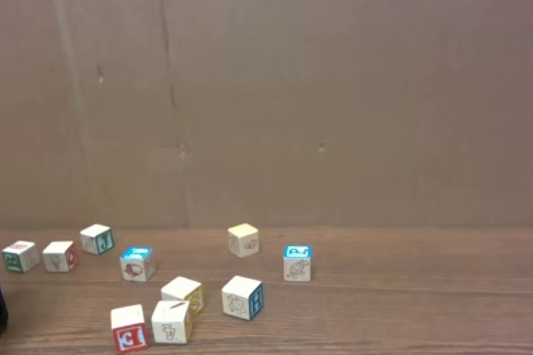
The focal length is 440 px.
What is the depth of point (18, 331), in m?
0.446
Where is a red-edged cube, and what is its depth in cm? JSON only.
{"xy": [127, 318], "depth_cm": 39.9}
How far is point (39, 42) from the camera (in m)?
0.564
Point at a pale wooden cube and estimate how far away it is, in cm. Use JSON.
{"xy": [185, 288], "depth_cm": 43.4}
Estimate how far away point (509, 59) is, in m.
0.483
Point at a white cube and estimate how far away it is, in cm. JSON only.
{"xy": [244, 288], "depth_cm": 43.3}
